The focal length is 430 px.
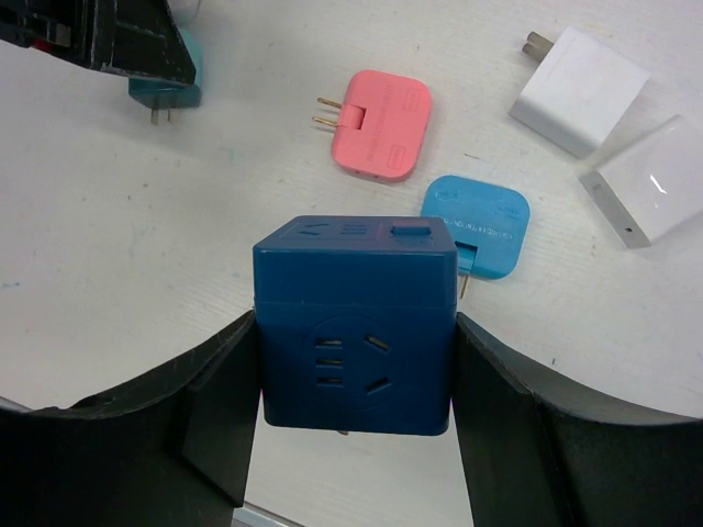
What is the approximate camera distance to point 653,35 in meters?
0.269

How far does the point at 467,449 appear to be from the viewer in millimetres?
118

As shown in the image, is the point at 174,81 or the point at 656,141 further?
the point at 174,81

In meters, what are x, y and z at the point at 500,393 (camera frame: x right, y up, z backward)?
(0.029, -0.026, -0.090)

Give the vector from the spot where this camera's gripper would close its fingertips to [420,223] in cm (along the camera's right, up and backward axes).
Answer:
(2.3, 3.5, -0.4)

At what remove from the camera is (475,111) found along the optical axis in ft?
0.926

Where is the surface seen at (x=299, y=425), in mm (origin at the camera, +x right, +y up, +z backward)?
(-19, -48, -134)

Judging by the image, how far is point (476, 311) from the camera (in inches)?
11.08

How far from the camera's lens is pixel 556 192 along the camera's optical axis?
27.6 cm

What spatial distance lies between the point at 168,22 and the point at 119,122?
0.336ft

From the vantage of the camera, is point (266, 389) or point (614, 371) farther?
point (614, 371)

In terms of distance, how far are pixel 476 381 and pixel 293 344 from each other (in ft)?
0.171

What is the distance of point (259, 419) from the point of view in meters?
0.298

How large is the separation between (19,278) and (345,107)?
277mm

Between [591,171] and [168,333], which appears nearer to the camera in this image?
[591,171]

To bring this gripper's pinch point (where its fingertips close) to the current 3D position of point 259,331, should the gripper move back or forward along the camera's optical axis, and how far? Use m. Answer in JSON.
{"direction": "back", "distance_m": 0.019}

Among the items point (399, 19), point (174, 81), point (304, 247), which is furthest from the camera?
point (399, 19)

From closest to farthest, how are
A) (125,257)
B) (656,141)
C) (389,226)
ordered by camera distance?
(389,226) → (656,141) → (125,257)

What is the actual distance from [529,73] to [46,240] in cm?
36.4

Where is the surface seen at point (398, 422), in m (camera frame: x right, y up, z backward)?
(0.011, -0.046, -0.130)

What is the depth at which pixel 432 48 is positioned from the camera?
28.6 cm

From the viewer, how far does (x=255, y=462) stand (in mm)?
299

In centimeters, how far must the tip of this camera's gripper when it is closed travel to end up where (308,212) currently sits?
16.1

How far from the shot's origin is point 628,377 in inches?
10.60

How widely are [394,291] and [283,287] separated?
3.1cm

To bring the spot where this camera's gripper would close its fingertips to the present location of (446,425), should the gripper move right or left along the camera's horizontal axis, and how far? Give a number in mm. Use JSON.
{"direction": "right", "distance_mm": 28}

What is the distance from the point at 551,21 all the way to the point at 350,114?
0.144 m
